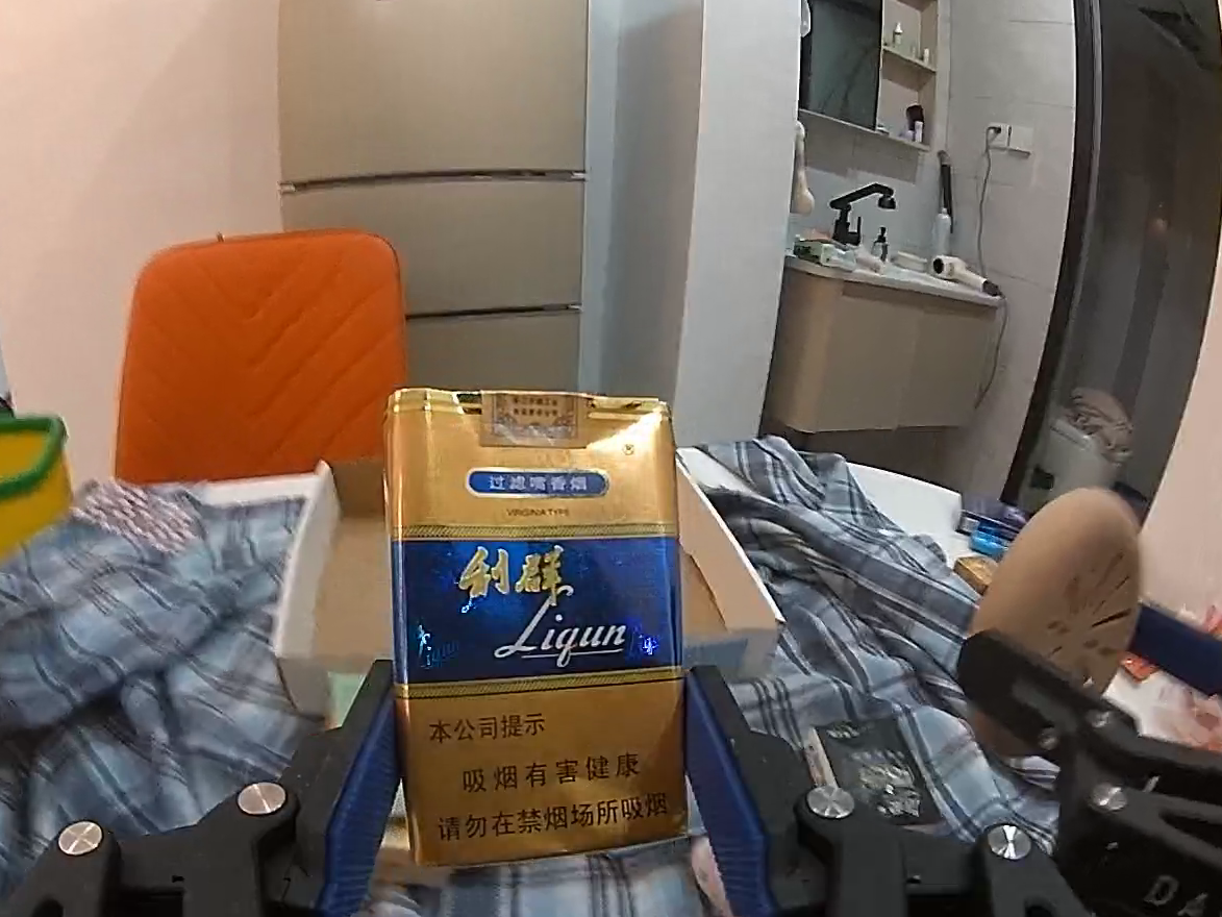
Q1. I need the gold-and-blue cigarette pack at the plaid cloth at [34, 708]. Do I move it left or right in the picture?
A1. Left.

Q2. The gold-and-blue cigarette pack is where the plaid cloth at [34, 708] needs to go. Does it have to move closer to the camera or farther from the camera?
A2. Closer.

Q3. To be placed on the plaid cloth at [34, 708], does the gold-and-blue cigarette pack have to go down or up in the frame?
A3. Down.

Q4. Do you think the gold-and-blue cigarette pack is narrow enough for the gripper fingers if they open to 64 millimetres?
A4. Yep.

